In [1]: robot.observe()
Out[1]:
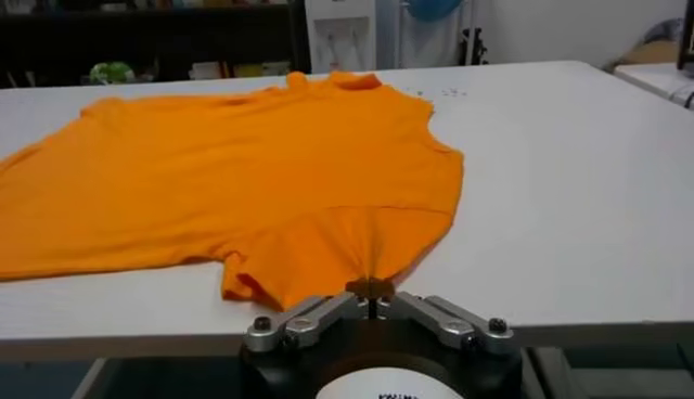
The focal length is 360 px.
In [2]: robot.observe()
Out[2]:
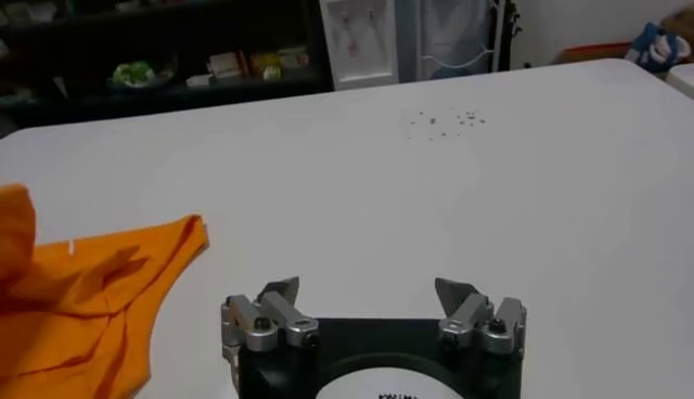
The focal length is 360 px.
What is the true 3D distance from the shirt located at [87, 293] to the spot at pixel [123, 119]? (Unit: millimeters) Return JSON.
{"estimate_mm": 490}

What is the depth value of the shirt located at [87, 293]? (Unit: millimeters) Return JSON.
{"estimate_mm": 350}

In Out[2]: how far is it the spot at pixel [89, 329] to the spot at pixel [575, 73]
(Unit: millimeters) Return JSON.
{"estimate_mm": 730}

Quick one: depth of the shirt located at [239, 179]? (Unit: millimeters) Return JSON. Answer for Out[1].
{"estimate_mm": 379}

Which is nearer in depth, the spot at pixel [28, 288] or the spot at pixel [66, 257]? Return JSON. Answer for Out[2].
{"estimate": "spot at pixel [28, 288]"}

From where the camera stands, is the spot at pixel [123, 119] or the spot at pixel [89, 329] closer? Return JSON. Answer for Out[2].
{"estimate": "spot at pixel [89, 329]"}

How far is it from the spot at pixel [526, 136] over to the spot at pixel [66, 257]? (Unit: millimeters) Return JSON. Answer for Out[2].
{"estimate_mm": 571}

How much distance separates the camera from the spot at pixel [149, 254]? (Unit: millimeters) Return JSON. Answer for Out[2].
{"estimate_mm": 389}

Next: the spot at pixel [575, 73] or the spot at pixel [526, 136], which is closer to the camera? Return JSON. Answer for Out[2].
{"estimate": "spot at pixel [526, 136]"}

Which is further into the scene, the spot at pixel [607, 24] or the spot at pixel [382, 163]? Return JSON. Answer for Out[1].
{"estimate": "spot at pixel [607, 24]"}

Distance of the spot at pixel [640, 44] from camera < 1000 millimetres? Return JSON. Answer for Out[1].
{"estimate": false}

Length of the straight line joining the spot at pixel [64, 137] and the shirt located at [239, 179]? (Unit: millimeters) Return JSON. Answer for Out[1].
{"estimate_mm": 309}

